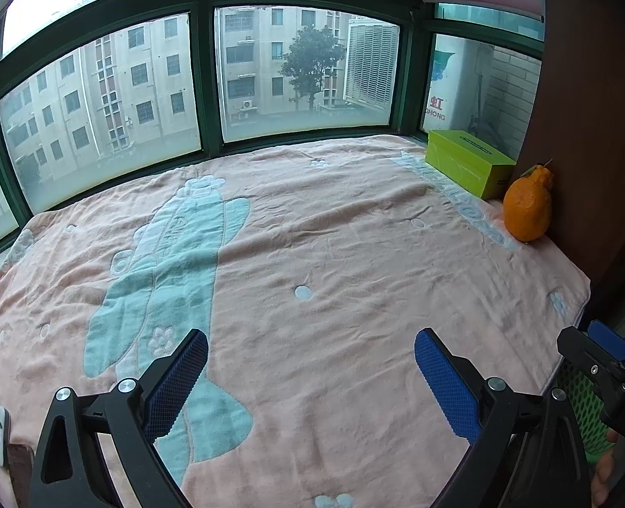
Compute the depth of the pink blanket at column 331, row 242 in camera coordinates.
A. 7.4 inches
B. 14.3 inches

B. 14.3 inches

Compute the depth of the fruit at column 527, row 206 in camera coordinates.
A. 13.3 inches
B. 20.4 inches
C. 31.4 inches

A. 13.3 inches

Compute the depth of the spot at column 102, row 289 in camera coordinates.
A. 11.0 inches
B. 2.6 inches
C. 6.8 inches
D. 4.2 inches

A. 11.0 inches

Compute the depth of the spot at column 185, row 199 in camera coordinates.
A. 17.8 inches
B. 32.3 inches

A. 17.8 inches

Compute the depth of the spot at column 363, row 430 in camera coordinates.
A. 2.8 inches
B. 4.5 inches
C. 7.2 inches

C. 7.2 inches

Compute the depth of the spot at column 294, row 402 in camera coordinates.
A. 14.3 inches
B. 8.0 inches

B. 8.0 inches

